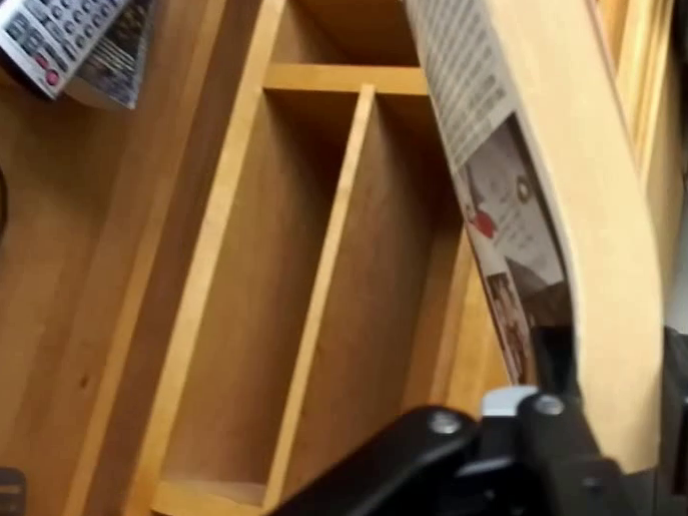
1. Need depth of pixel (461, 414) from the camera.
Around 12.1 cm.
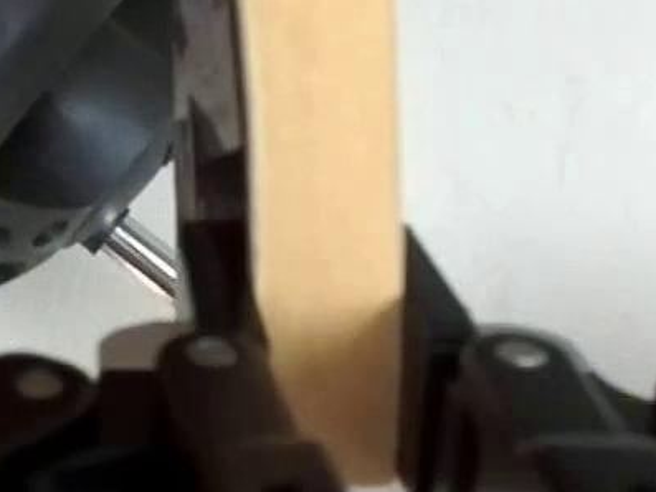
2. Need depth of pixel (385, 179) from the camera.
Around 14.6 cm.
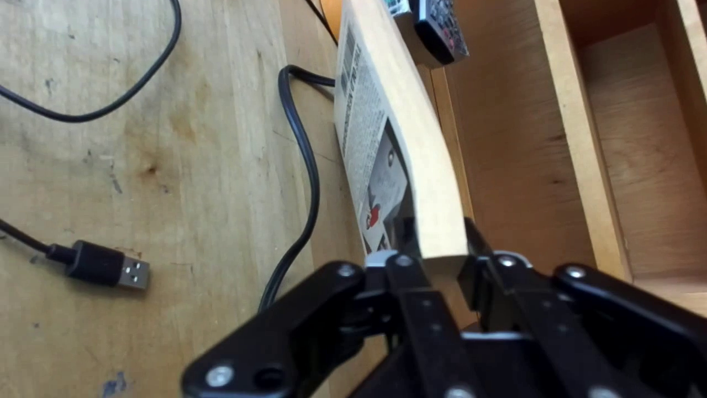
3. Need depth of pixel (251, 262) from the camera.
Around 22.2 cm.
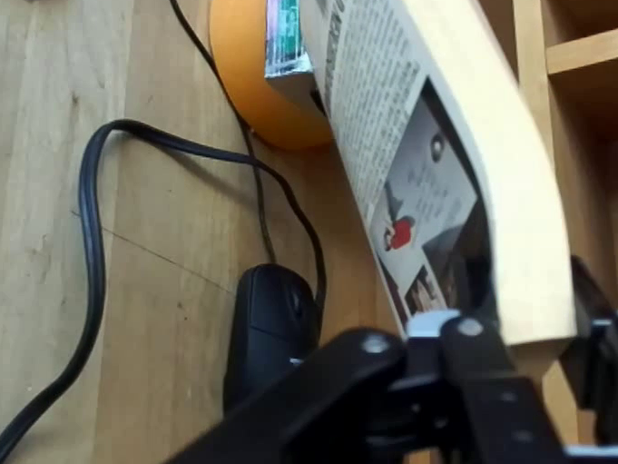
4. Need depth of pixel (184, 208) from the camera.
Around 36.0 cm.
